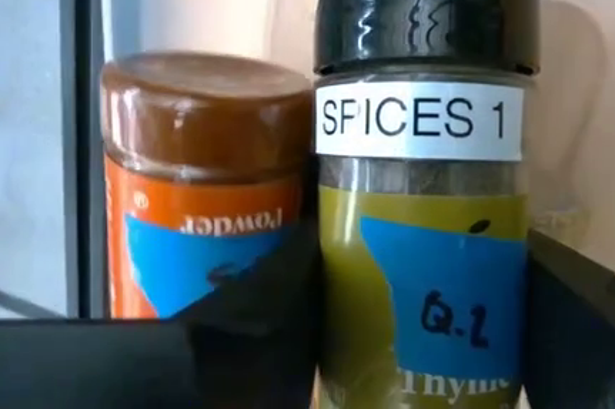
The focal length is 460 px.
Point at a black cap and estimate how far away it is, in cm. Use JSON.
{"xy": [431, 0], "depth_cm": 7.4}
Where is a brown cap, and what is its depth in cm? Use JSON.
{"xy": [206, 111], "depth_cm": 8.3}
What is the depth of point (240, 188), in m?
0.088
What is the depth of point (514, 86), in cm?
7.8
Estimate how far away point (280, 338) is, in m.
0.065
